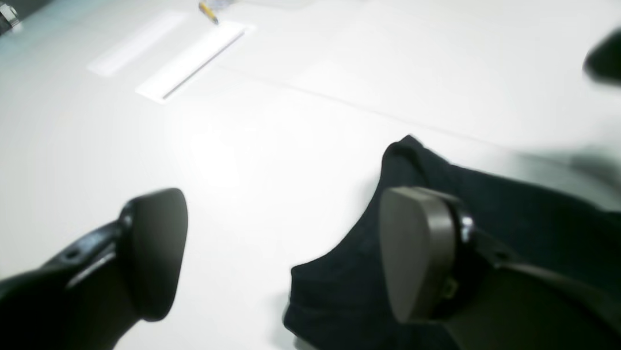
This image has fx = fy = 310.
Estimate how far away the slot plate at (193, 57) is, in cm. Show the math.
Actual size: about 21.8 cm
Edge pixels: (147, 97), (236, 22)
Apparent size = sqrt((236 - 147)^2 + (97 - 22)^2) = 116 px
Depth = focal length * actual size / apparent size = 310 * 21.8 / 116 = 58.3 cm
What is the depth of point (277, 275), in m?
0.285
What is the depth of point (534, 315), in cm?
5.8
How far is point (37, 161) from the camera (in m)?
0.533
